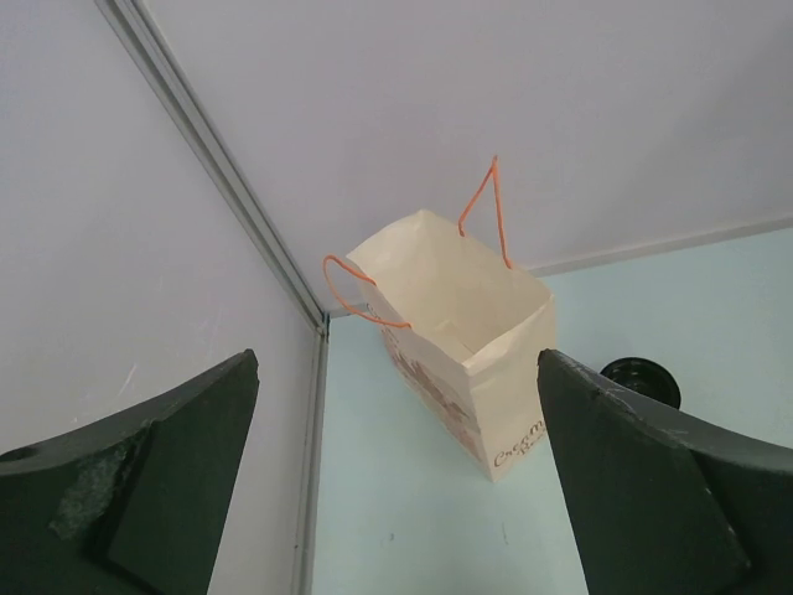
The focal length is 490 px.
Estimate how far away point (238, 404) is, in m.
0.13
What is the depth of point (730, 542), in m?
0.06
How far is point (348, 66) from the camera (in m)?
0.57
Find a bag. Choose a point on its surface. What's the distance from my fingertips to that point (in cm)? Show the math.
Where the fingertips would meet: at (394, 359), depth ≈ 14.9 cm
Bag: at (466, 321), depth ≈ 67.1 cm
Ahead = object depth − fingertip depth = 67.1 − 14.9 = 52.2 cm
Right of the fingertips ≈ 9.3 cm
Down from the fingertips ≈ 1.0 cm
Distance = √(ahead² + right² + down²) = √(52.2² + 9.3² + 1.0²) = 53.0 cm
